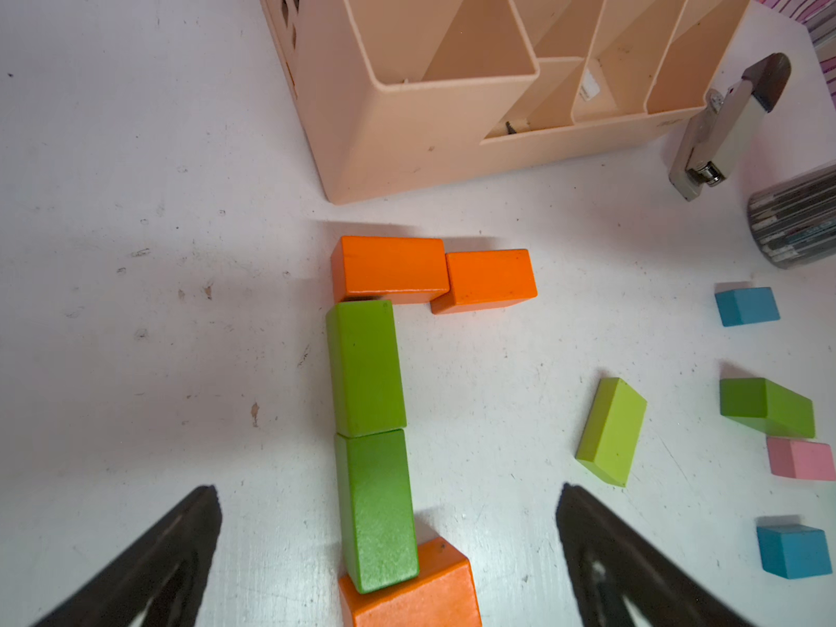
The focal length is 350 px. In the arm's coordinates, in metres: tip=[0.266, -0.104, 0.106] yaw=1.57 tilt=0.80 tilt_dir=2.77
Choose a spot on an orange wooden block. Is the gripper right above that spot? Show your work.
Orange wooden block: at (492, 279)
Spot straight below the gripper: (321, 461)
Gap right in the picture ≈ 0.087 m
Gap up in the picture ≈ 0.091 m
Picture right, in the arm's axes = (cos(yaw), sin(yaw)) = (cos(1.57), sin(1.57)) = (0.001, 1.000)
Picture up, in the arm's axes = (-sin(yaw), cos(yaw)) = (-1.000, 0.001)
Move = gap right × picture right + gap up × picture up = 0.087 × (0.001, 1.000) + 0.091 × (-1.000, 0.001) = (-0.091, 0.087) m
Target = tip + move = (0.266, -0.104) + (-0.091, 0.087) = (0.175, -0.017) m
Distance to move = √((-0.091)² + 0.087²) = 0.126 m
Lined up (within 0.02 m)? 0.126 ≥ 0.02, so no
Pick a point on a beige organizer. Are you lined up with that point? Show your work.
Beige organizer: at (378, 90)
Spot straight below the gripper: (321, 461)
Gap right in the picture ≈ -0.004 m
Gap up in the picture ≈ 0.127 m
Picture right, in the arm's axes = (cos(yaw), sin(yaw)) = (cos(1.57), sin(1.57)) = (0.001, 1.000)
Picture up, in the arm's axes = (-sin(yaw), cos(yaw)) = (-1.000, 0.001)
Move = gap right × picture right + gap up × picture up = -0.004 × (0.001, 1.000) + 0.127 × (-1.000, 0.001) = (-0.127, -0.004) m
Target = tip + move = (0.266, -0.104) + (-0.127, -0.004) = (0.139, -0.108) m
Distance to move = √((-0.127)² + (-0.004)²) = 0.127 m
Lined up (within 0.02 m)? 0.127 ≥ 0.02, so no
